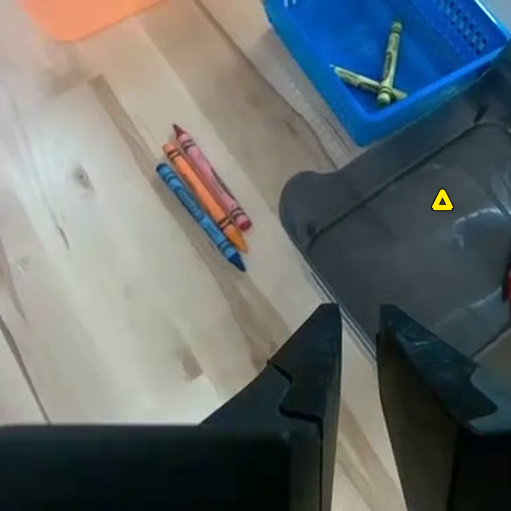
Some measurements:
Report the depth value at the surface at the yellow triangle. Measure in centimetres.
approximately 30.7 centimeters
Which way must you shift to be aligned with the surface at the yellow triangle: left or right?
right
